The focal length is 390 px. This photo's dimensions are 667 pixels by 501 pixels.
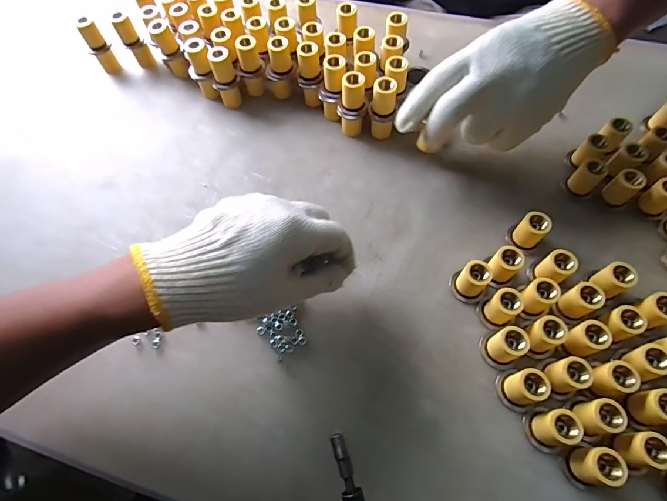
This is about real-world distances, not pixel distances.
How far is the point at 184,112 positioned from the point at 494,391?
16.93 inches

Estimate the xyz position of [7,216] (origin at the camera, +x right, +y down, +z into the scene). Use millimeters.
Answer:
(-335, -35, 391)

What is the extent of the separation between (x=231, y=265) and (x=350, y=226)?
0.162 meters

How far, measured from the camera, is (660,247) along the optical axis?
355 mm

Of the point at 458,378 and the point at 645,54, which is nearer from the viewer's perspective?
the point at 458,378

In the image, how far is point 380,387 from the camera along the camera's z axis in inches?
11.76

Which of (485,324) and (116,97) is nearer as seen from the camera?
(485,324)

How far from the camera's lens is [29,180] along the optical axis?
0.407 meters

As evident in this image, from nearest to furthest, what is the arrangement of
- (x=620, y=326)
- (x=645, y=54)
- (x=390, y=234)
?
(x=620, y=326) < (x=390, y=234) < (x=645, y=54)

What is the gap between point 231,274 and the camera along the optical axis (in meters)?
0.234

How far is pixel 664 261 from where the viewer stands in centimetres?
35.1

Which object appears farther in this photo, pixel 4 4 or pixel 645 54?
pixel 4 4

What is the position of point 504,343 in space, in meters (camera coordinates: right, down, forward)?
(0.128, 0.069, 0.293)

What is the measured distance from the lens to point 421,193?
0.390 metres

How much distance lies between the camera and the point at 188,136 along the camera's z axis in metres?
0.432

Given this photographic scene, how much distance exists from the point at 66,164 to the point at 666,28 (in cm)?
227.9

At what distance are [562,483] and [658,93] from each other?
0.409 meters

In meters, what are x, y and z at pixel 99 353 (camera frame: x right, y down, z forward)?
(-0.192, 0.084, 0.314)

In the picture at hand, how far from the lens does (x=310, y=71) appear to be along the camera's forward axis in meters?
0.415

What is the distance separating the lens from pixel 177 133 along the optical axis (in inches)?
17.07

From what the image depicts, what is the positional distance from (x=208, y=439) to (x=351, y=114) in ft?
1.060

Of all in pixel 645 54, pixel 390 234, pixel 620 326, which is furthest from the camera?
pixel 645 54

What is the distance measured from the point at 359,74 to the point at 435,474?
0.344 m
